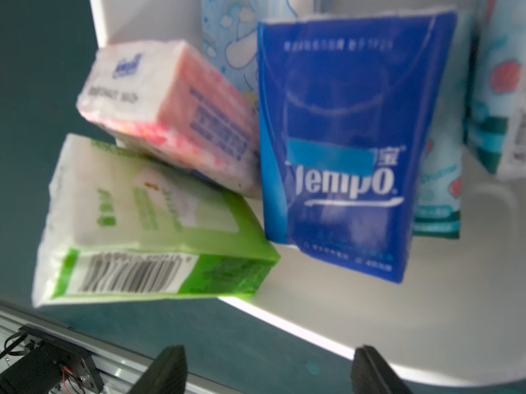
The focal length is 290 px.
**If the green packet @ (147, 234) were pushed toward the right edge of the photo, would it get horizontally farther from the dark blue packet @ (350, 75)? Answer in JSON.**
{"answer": "no"}

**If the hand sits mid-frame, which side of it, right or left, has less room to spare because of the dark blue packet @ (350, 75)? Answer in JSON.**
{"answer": "right"}

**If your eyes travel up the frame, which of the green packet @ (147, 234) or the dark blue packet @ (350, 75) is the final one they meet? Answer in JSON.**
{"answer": "the dark blue packet"}

